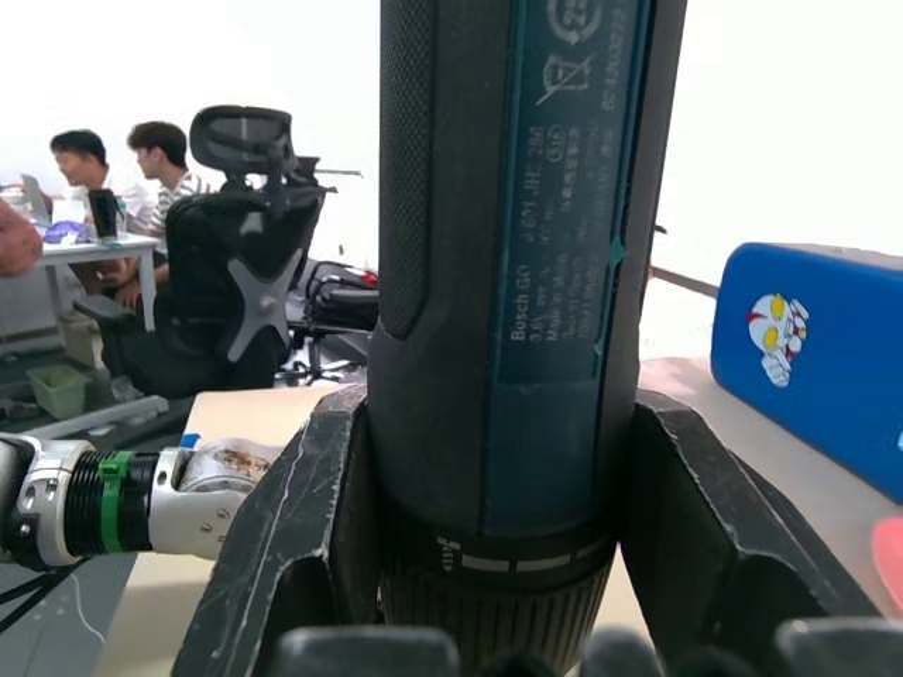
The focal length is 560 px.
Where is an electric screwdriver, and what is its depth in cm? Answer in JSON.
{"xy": [525, 113], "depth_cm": 5.6}
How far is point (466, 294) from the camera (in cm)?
6.0
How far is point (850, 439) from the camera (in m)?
0.514
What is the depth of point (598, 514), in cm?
7.3
